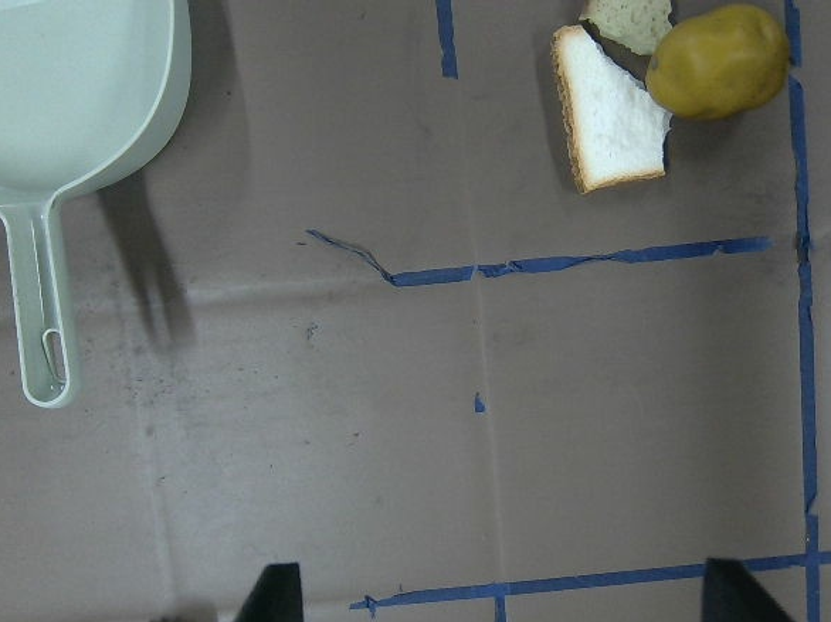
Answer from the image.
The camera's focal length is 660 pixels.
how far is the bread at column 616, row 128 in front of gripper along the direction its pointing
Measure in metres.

0.303

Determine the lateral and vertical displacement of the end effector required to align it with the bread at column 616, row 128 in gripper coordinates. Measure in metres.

right: 0.098, then up: 0.168

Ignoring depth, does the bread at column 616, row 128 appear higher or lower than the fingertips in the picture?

higher

